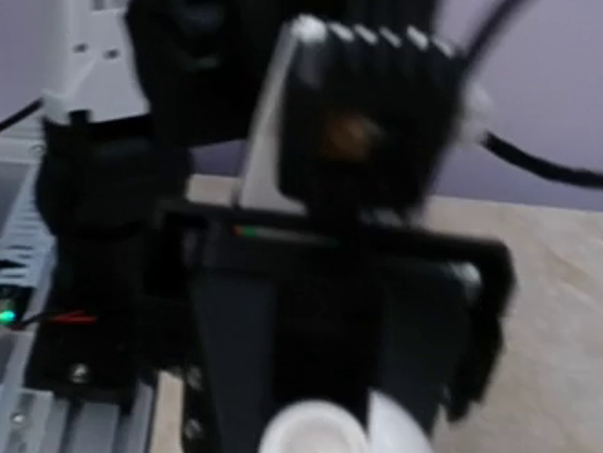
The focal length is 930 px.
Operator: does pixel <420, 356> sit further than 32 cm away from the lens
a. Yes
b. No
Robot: b
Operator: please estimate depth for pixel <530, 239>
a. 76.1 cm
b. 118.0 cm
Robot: a
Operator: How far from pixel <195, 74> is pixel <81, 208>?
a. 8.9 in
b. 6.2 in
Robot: a
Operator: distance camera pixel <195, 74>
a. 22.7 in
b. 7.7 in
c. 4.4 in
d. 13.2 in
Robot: d
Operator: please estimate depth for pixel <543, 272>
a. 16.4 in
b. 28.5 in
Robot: b
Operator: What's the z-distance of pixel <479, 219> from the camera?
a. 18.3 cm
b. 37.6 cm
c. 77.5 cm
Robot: c
